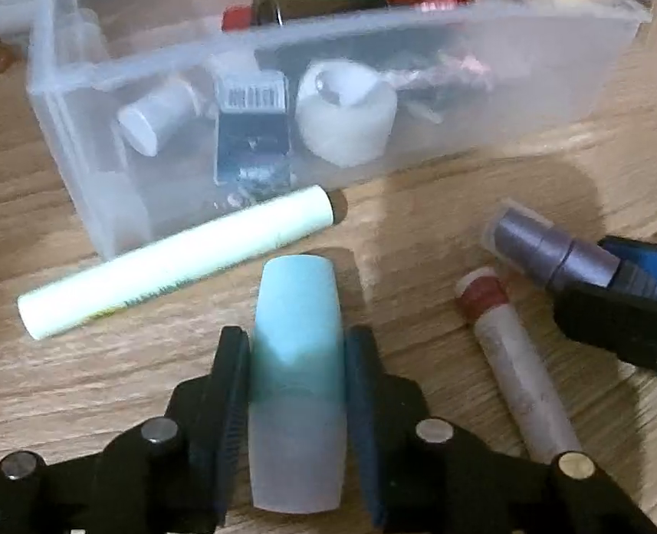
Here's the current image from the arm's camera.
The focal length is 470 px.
[INFO] the surface at (448, 336) camera distance: 0.150 m.
[INFO] camera depth of the surface at (38, 316): 0.122 m.
[INFO] the surface at (554, 262) camera distance: 0.134 m.
[INFO] the surface at (171, 225) z distance from camera: 0.148 m.
[INFO] distance from camera to the surface at (172, 400): 0.092 m.
